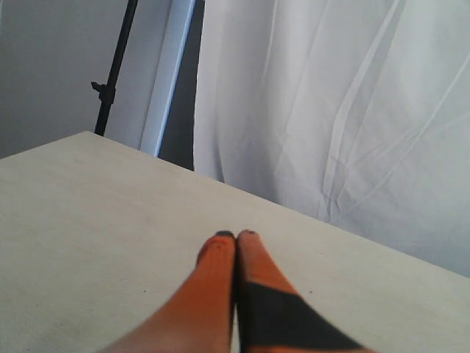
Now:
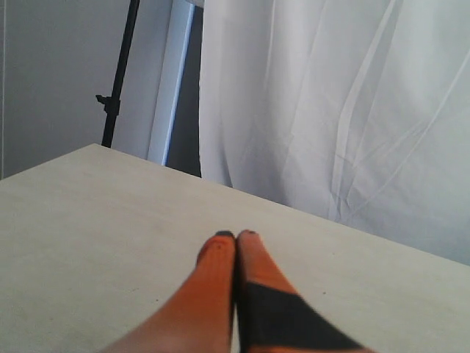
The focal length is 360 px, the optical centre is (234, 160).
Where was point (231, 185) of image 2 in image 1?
[223, 180]
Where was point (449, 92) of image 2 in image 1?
[444, 99]
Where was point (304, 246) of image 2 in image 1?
[293, 245]
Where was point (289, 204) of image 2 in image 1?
[280, 202]
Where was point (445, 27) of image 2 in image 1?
[444, 35]
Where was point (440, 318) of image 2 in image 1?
[424, 321]
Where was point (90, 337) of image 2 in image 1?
[75, 325]
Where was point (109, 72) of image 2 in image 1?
[106, 59]
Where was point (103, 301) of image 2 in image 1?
[89, 290]
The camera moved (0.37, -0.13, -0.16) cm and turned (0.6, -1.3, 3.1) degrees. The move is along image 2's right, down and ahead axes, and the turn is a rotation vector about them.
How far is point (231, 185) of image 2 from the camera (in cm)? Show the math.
Match in image 1: (223, 180)
Lens distortion: small
With the camera's turn undone = (223, 180) rotated by (-0.6, 1.3, -3.1) degrees = (232, 184)
Parallax in x = 232 − 231 = 1 px, too small to triangulate
Depth by eye ≈ 90.1 cm
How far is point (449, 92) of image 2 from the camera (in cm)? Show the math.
Match in image 1: (444, 99)
Lens distortion: small
With the camera's turn undone = (444, 99) rotated by (-0.6, 1.3, -3.1) degrees = (451, 90)
Parallax in x = 451 − 449 = 2 px, too small to triangulate
Depth by eye ≈ 71.1 cm
